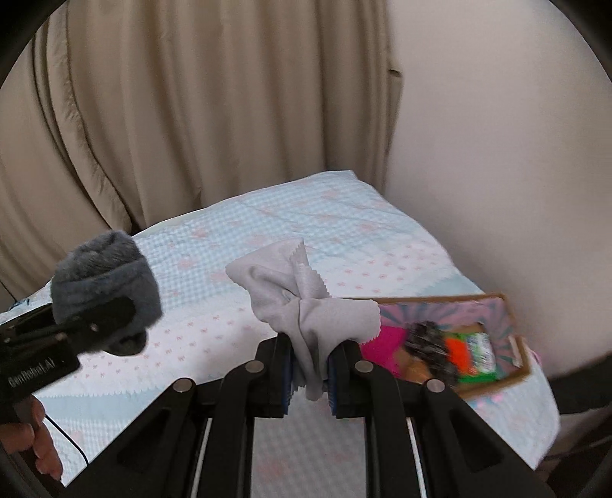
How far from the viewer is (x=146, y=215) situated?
678 millimetres

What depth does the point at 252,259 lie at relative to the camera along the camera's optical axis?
0.138 meters

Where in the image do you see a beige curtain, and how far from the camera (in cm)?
(191, 115), 57.5 cm

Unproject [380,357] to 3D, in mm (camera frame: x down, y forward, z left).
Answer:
(137, 298, -105)

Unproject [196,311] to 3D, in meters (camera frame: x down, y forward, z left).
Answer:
(0.107, 0.441, 0.226)

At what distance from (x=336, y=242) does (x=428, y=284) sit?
0.793 feet

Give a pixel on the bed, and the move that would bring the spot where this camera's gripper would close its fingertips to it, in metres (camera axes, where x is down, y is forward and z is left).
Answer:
[383, 245], offset (-0.071, 0.423, -0.188)

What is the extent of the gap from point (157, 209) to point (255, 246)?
17.39 inches

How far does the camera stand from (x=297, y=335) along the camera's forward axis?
10.5 centimetres

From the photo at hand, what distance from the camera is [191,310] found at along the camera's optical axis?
1.452ft

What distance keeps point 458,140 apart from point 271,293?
68.7 cm

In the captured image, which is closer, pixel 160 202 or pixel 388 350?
pixel 388 350

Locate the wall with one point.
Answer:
[497, 153]

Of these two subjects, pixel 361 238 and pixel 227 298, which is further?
pixel 361 238

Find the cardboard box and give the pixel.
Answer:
[513,330]

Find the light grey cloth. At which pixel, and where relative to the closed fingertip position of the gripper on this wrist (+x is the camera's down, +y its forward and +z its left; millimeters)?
(302, 303), offset (-15, -14, 3)

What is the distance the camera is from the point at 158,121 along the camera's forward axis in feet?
1.808

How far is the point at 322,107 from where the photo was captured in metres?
0.730

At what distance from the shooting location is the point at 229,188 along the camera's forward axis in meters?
0.808

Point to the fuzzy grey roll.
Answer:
(103, 276)

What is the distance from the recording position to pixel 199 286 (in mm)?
484

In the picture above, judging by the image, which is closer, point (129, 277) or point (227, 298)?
point (129, 277)

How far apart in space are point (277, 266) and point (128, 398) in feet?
1.462
